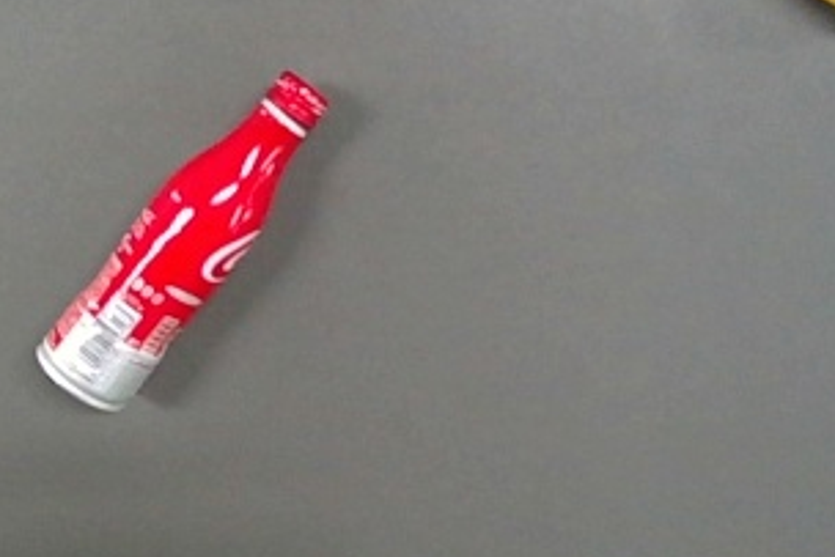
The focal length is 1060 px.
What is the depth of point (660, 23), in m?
0.544
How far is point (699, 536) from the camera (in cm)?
56.5
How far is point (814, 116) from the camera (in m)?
0.546
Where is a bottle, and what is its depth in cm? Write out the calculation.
Pixel: (204, 220)
Opposite edges: (70, 390), (309, 85)
Size in the image = √((309 − 70)² + (390 − 85)²) = 387 px
Physical size ≈ 19.3 cm
Distance = focal length × physical size / size in the image = 1060 × 19.3 / 387 = 52.9 cm
